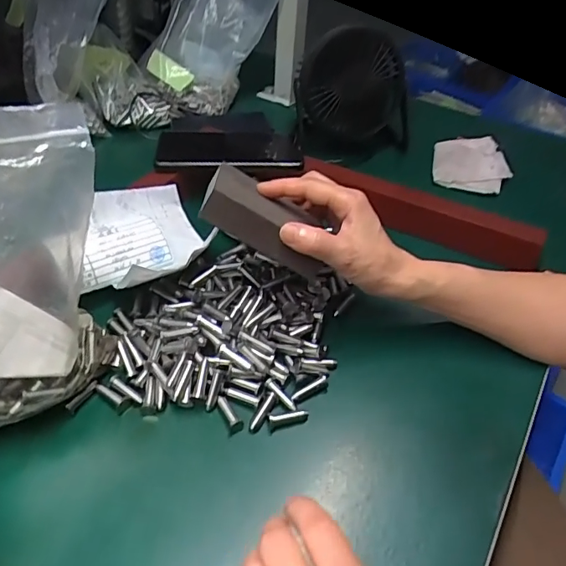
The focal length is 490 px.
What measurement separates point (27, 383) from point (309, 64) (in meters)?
0.414

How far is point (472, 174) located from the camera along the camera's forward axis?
1.848 feet

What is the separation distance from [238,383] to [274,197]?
0.145 m

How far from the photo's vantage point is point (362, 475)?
0.327 metres

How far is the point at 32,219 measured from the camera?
0.310 metres

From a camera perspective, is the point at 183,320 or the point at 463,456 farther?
the point at 183,320

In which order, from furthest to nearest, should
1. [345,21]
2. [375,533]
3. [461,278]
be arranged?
[345,21] > [461,278] > [375,533]

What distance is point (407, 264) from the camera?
366mm

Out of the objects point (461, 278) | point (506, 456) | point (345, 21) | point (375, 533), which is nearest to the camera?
point (375, 533)

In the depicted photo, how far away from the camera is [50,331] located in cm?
32.5

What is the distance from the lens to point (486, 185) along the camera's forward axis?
0.553 meters

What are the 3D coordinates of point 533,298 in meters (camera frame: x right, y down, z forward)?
(0.197, 0.012, 0.385)

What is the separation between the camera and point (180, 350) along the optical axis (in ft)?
1.223

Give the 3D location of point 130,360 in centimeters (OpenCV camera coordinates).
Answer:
(-11.8, 6.0, 37.8)

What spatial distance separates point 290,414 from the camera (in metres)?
0.350

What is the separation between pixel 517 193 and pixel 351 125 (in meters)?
0.212

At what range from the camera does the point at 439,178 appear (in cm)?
56.3

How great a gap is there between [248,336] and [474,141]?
15.66 inches

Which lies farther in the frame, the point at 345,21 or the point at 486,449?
the point at 345,21

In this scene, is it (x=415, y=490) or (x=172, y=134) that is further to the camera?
(x=172, y=134)

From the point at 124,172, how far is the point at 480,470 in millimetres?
590

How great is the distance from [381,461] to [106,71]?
588mm

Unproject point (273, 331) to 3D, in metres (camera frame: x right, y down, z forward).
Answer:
(-0.008, 0.039, 0.387)
